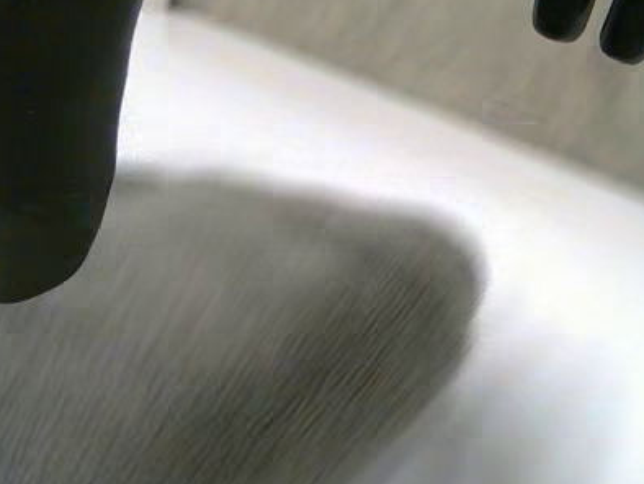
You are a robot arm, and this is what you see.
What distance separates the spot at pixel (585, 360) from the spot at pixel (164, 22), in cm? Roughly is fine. 69 centimetres
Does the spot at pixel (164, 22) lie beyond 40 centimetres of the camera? yes
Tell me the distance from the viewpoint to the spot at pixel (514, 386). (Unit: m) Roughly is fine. 0.34 metres
